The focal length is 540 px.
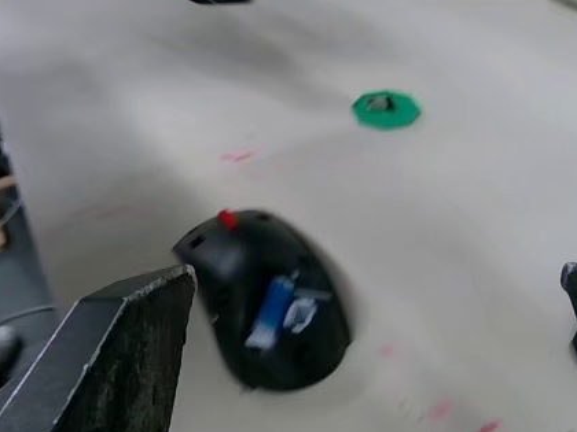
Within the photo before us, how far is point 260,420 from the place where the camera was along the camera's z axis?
0.21 metres

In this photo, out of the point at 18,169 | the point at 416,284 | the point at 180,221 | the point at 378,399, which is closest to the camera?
the point at 378,399

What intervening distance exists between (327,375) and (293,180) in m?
0.14

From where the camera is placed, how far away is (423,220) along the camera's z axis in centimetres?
29.3

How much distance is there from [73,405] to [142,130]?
1.157ft

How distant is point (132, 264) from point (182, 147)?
4.32 inches

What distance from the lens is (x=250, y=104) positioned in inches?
16.05

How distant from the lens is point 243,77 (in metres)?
0.44

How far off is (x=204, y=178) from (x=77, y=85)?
187mm

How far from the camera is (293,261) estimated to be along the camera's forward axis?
24.0cm

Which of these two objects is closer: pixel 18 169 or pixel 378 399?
pixel 378 399

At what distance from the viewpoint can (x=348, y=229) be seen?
0.961 feet

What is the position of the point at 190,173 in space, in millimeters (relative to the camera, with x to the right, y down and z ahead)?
(-62, -27, 348)

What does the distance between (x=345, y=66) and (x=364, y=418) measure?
1.022ft

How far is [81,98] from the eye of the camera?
44.0 cm

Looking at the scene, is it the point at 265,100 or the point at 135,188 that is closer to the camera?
the point at 135,188

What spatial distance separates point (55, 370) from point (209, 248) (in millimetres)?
192

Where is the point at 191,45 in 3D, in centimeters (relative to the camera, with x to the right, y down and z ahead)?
(-8.7, -15.3, 49.8)

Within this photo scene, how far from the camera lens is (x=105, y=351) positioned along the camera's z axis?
0.07 metres

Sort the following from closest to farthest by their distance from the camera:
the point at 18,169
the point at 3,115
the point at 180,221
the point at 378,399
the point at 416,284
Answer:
the point at 378,399, the point at 416,284, the point at 180,221, the point at 18,169, the point at 3,115

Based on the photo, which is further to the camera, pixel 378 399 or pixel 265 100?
pixel 265 100

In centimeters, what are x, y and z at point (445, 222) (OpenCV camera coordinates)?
(8.6, 0.4, 28.9)

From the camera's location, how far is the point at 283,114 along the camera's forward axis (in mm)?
393
